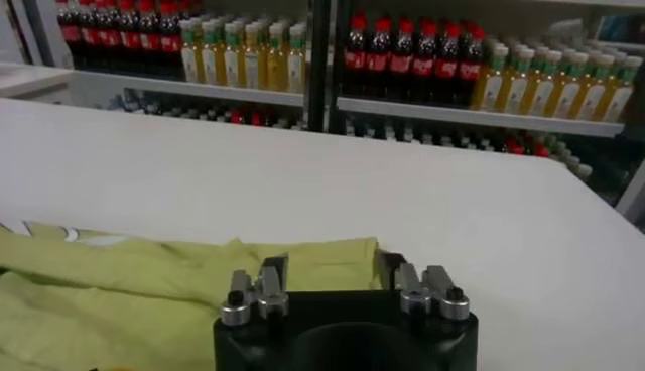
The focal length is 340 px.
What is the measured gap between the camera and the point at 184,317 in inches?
10.78

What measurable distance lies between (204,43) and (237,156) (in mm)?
752

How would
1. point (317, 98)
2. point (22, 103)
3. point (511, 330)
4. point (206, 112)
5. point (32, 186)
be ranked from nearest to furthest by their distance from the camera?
point (511, 330) → point (32, 186) → point (22, 103) → point (317, 98) → point (206, 112)

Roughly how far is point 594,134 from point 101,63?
164.3cm

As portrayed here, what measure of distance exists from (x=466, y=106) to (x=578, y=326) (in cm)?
89.6

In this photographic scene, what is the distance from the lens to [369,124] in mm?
1335

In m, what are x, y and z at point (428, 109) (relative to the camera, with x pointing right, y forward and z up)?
(0.325, 1.056, 0.253)

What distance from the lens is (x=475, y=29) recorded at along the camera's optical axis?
1016 mm

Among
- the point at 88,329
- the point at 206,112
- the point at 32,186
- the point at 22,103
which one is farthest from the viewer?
the point at 206,112

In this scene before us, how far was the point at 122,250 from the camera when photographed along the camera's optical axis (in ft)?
1.04

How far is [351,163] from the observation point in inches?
20.96

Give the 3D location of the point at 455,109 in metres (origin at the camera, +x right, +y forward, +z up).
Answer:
(0.406, 1.049, 0.252)

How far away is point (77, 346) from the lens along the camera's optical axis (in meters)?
0.24

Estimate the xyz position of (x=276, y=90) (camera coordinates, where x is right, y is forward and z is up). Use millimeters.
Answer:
(-167, 1122, 333)

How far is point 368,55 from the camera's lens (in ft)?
3.39

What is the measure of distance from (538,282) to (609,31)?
1323 millimetres

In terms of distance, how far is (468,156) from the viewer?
1.916 ft

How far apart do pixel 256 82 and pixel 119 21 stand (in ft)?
1.59

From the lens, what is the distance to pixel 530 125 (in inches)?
40.50

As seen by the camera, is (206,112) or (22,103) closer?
(22,103)

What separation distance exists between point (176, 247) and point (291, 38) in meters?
0.90

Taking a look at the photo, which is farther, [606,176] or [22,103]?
[606,176]

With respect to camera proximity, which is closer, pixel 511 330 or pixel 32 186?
pixel 511 330
